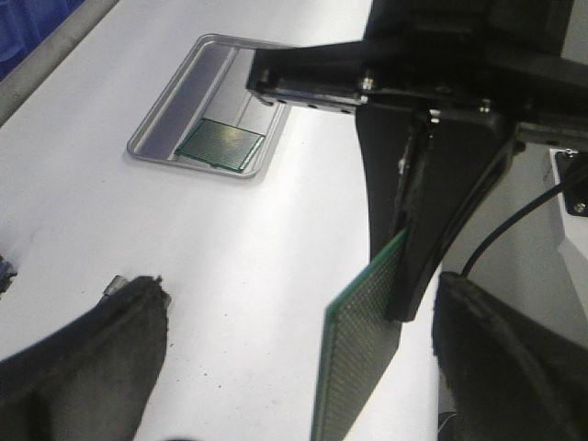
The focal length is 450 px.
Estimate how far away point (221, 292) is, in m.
0.379
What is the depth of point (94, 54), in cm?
60.2
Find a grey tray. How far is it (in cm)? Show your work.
Location: (205, 91)
Endpoints: (161, 93), (286, 116)
Size in pixels = √((286 − 161)² + (116 − 93)²) = 127 px
Real size ≈ 15.1 cm
Distance = focal length × real size ÷ size in pixels = 450 × 15.1 ÷ 127 = 53.5 cm
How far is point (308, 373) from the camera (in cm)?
33.6
